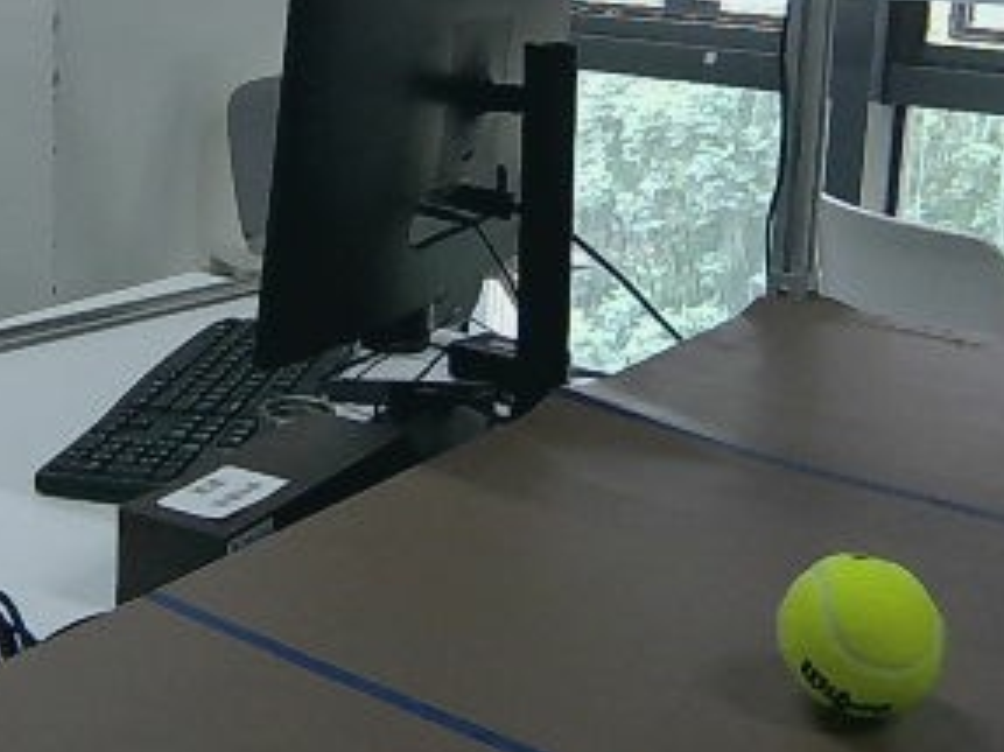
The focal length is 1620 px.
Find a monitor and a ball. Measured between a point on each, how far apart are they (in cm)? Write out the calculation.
Monitor: pixel (421, 155), depth ≈ 120.3 cm
Ball: pixel (858, 617), depth ≈ 68.3 cm
Offset across the image ≈ 25.2 cm
Depth offset = 120.3 - 68.3 = 52.0 cm
Total distance = √(offset across the image² + depth offset²) = √(25.2² + 52.0²) = 57.8 cm
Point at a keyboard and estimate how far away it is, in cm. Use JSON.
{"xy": [197, 400], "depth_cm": 135.6}
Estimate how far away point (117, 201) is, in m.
2.536
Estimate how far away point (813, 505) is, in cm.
94.3
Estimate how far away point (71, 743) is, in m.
0.659
